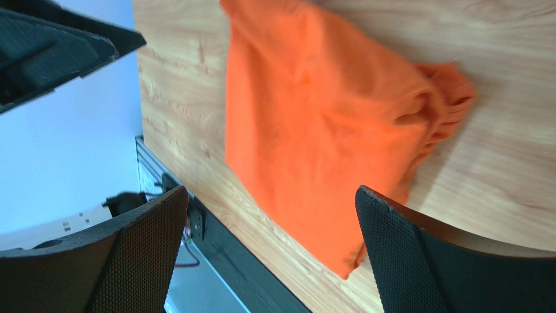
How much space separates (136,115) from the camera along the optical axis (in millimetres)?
806

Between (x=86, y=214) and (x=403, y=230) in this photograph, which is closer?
(x=403, y=230)

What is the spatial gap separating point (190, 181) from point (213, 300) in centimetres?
27.1

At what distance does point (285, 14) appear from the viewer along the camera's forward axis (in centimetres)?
24.9

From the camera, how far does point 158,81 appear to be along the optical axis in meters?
0.599

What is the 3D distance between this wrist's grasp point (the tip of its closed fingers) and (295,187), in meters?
0.134

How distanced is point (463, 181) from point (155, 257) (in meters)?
0.209

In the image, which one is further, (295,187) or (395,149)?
(295,187)

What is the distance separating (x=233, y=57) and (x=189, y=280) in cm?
60.5

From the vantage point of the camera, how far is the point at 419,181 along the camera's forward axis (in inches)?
8.94

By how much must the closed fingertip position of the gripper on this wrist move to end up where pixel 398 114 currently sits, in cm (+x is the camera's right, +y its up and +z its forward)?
(8.5, 4.5, 4.1)

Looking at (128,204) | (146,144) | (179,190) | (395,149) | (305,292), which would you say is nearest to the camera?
(179,190)

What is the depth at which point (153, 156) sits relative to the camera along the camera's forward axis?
0.736 m

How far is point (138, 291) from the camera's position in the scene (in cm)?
9.4

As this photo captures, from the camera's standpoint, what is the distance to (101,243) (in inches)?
2.96

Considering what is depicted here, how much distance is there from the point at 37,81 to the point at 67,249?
0.616ft

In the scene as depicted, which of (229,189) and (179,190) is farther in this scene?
(229,189)

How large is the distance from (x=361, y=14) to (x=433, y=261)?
8.66 inches

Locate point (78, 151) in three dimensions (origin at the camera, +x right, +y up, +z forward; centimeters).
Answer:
(-54.2, 1.0, 76.6)

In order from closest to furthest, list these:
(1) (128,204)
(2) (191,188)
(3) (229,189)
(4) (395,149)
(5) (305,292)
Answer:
(4) (395,149) < (5) (305,292) < (3) (229,189) < (1) (128,204) < (2) (191,188)

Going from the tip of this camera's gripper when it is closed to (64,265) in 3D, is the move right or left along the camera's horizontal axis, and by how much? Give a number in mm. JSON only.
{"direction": "left", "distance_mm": 46}

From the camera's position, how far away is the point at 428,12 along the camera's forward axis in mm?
198

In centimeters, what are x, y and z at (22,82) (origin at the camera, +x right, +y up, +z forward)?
(-17.5, 5.0, 19.2)

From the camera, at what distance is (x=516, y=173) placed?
179mm

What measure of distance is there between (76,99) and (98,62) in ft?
2.107

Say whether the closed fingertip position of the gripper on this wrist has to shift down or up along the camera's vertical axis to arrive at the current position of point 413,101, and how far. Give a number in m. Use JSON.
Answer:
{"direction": "up", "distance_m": 0.052}

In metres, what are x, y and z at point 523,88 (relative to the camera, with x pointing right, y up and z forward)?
(0.152, 0.041, 0.169)
